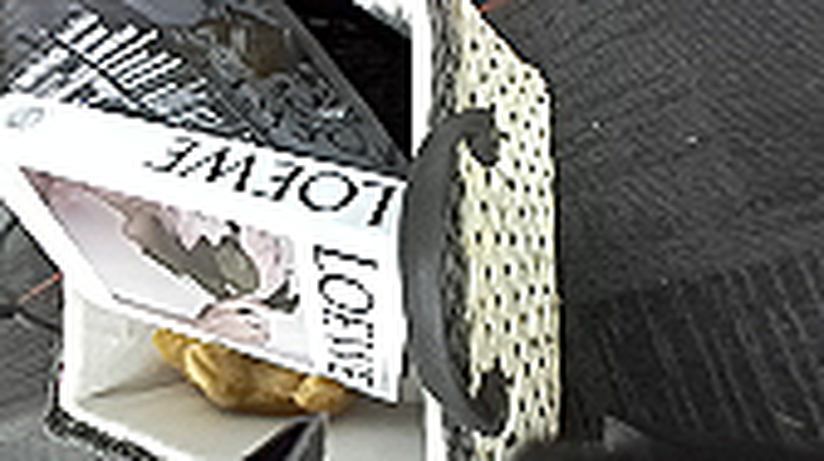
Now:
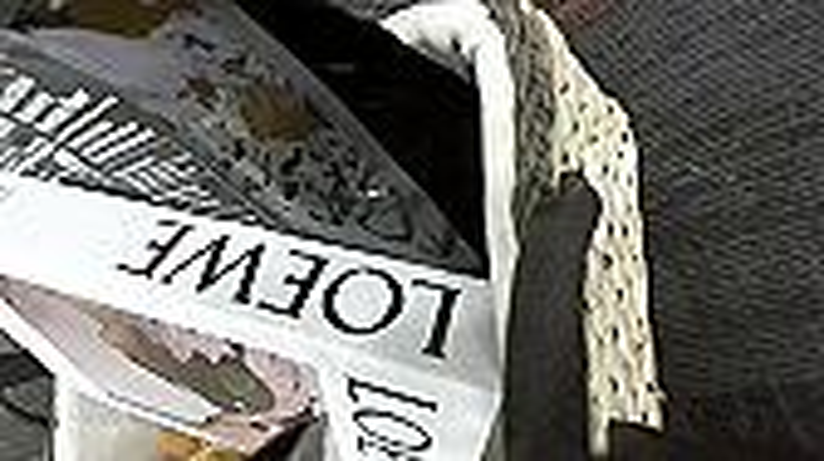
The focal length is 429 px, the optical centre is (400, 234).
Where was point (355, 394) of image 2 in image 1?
[321, 263]
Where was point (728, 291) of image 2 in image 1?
[610, 221]
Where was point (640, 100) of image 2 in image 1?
[556, 71]
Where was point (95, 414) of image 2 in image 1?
[98, 321]
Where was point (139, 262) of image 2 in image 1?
[161, 162]
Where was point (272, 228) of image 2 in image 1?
[261, 144]
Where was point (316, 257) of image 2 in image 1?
[294, 164]
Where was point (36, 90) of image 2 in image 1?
[96, 25]
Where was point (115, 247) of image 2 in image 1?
[141, 152]
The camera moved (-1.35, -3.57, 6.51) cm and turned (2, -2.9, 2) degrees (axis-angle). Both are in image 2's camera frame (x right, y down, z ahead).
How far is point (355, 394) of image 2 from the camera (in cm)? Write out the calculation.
In image 1: (321, 263)
Lens distortion: small
With the camera's turn undone = (321, 263) rotated by (-2, 2.9, -2) degrees = (344, 280)
Parallax in y = 280 - 394 = -114 px
Pixels from centre = 280 - 234 = 46 px
Depth = (focal length · move down - pixels from centre · move ahead) / parallax = (429 · (-3.57) - 46 · 6.51) / (-114) = (-1531.53 - 299.46) / (-114) = -1830.99 / (-114) = 16.1 cm
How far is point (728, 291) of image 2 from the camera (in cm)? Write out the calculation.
In image 1: (610, 221)
Lens distortion: small
With the camera's turn undone = (610, 221) rotated by (-2, 2.9, -2) degrees = (637, 228)
Parallax in x = 637 - 728 = -91 px
Pixels from centre = 637 - 400 = 237 px
Depth = (focal length · move right - pixels from centre · move ahead) / parallax = (429 · (-1.35) - 237 · 6.51) / (-91) = (-579.15 - 1542.87) / (-91) = -2122.02 / (-91) = 23.3 cm
